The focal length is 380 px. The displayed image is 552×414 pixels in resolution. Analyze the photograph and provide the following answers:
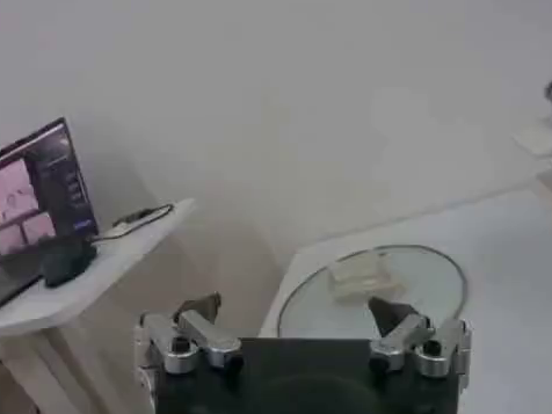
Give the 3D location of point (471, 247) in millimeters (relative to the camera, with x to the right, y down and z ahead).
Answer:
(306, 63, 595)

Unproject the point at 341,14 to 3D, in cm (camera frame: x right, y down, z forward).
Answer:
(11.4, -33.3, 66.0)

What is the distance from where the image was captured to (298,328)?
0.589 metres

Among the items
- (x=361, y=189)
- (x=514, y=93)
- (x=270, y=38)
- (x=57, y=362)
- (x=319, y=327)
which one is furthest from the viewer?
(x=57, y=362)

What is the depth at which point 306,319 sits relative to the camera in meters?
0.600

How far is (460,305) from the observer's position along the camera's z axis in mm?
491

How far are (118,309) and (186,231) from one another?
0.386 meters

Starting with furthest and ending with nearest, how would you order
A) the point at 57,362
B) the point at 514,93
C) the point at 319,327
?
the point at 57,362
the point at 514,93
the point at 319,327

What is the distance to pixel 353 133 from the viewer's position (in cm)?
73.8

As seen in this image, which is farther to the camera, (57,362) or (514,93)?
(57,362)

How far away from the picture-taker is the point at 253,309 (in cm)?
98.5

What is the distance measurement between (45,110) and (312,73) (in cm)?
65.5

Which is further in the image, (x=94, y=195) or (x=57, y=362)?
(x=57, y=362)

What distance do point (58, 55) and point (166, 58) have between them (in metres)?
0.272

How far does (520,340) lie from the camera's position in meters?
0.410

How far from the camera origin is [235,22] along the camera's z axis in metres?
0.716

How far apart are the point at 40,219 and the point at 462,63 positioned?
0.903 metres

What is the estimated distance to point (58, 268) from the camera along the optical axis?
1.851 feet

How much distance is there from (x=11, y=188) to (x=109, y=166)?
21.6 centimetres

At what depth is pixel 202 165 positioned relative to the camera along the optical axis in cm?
85.9

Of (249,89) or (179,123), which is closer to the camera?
(249,89)

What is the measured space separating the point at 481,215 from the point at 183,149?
0.613 metres

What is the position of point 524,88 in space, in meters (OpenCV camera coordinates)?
(0.412, -0.196, 0.628)
